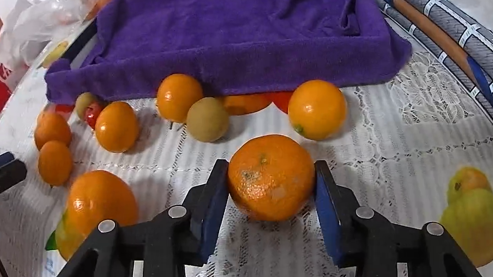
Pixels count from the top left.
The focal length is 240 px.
Seen from the camera, of the purple towel at pixel (x=280, y=24) and the large orange at pixel (x=271, y=171) the further one is the purple towel.
